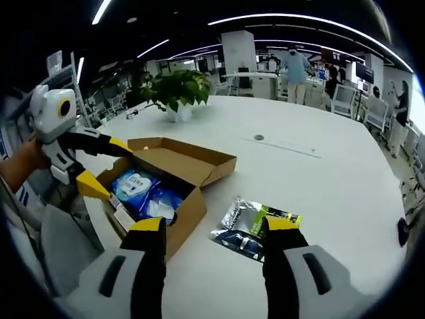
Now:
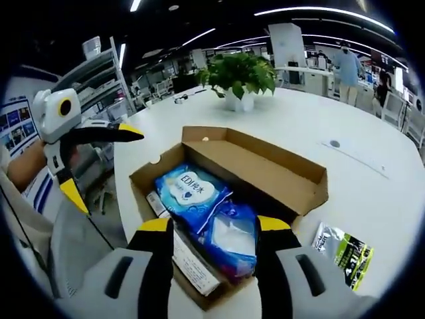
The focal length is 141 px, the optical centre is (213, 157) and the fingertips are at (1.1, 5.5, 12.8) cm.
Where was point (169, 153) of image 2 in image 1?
[119, 161]
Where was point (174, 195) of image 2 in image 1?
[125, 190]
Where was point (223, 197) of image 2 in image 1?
[153, 185]
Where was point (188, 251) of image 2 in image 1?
[132, 221]
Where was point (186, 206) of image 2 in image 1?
[132, 196]
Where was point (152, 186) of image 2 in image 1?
[109, 188]
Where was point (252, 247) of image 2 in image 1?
[172, 214]
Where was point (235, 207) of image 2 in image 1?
[163, 191]
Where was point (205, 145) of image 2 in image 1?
[144, 152]
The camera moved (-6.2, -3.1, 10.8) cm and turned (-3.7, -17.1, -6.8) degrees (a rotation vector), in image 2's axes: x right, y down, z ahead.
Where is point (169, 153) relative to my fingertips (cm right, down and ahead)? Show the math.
Match in image 1: (119, 161)
Lens distortion: too large to triangulate
Depth by eye ≈ 31.6 cm
Right of the camera ≈ -10.1 cm
Down from the camera ≈ -0.8 cm
From the fingertips = (right, down, depth) − fingertips = (-10.1, -0.8, 31.6) − (1.1, 5.5, 12.8) = (-11.2, -6.3, 18.8) cm
Would closing now pinch that exact spot? no
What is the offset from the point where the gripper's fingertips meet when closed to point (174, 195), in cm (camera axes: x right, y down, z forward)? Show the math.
Match in image 1: (125, 190)
Lens distortion: too large to triangulate
Depth by eye ≈ 26.7 cm
Right of the camera ≈ -7.7 cm
Down from the camera ≈ 7.6 cm
From the fingertips = (right, down, depth) − fingertips = (-7.7, 7.6, 26.7) − (1.1, 5.5, 12.8) = (-8.8, 2.1, 13.9) cm
Would closing now pinch that exact spot? no
